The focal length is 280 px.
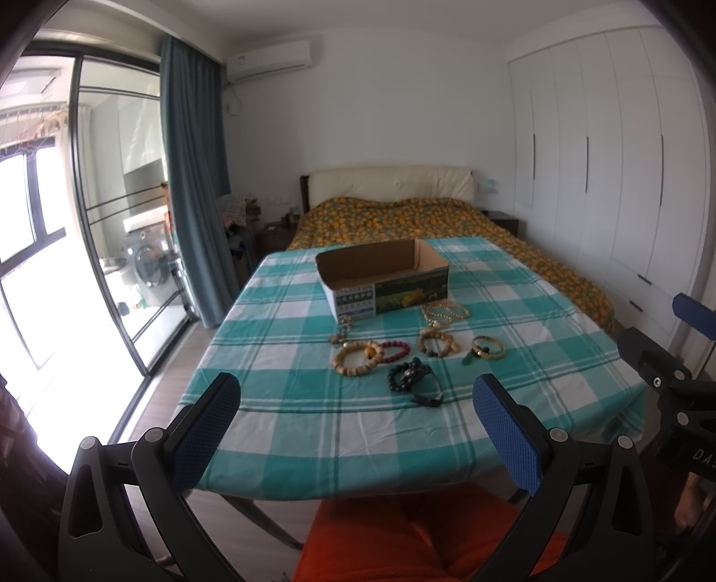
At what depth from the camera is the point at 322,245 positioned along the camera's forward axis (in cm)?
201.9

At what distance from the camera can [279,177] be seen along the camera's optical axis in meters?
2.571

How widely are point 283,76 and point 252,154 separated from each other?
2.947 feet

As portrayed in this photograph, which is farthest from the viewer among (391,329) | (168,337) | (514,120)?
(514,120)

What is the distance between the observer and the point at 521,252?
159.9 centimetres

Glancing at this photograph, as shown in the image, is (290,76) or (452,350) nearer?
(452,350)

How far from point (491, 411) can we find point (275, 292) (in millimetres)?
706

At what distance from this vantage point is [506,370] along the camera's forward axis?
16.19 inches

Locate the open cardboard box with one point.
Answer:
(383, 278)

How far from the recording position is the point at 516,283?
676 mm

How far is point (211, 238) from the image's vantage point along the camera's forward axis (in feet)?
6.113

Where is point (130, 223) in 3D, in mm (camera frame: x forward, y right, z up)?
(2032, -2273, 736)

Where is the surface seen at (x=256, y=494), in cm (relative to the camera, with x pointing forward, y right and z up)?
(26.6, -12.5, -25.0)

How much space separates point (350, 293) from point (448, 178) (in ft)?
8.002

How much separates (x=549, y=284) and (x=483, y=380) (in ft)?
2.434

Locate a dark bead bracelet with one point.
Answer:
(410, 375)

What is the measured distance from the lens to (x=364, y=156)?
2510 millimetres

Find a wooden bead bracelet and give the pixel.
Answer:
[356,358]

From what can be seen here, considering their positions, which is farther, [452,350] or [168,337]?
[168,337]

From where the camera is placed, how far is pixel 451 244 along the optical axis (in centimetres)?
99.1

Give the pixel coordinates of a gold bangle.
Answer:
[488,346]
